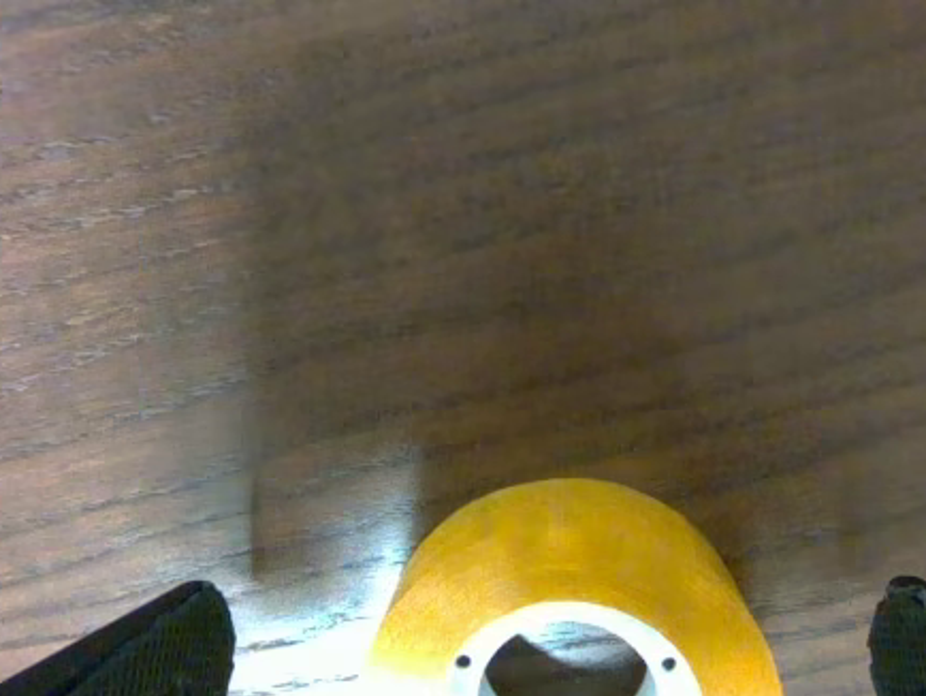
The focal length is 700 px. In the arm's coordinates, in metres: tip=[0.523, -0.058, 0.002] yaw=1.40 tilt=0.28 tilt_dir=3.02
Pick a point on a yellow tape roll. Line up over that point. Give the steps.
Yellow tape roll: at (564, 551)
Spot straight below the gripper: (540, 635)
Offset right in the image: about 0.004 m
Offset up in the image: about 0.014 m
Image right, in the arm's axes = (cos(yaw), sin(yaw)) = (cos(1.40), sin(1.40)) = (0.170, 0.985)
Image up, in the arm's axes = (-sin(yaw), cos(yaw)) = (-0.985, 0.170)
Move = offset right * image right + offset up * image up = 0.004 * (0.170, 0.985) + 0.014 * (-0.985, 0.170) = (-0.013, 0.006) m
Target = tip + move = (0.523, -0.058) + (-0.013, 0.006) = (0.510, -0.052) m
Length of the move = sqrt((-0.013)^2 + 0.006^2) = 0.014 m
Already lined up (within 0.02 m)? 0.014 < 0.02, so yes
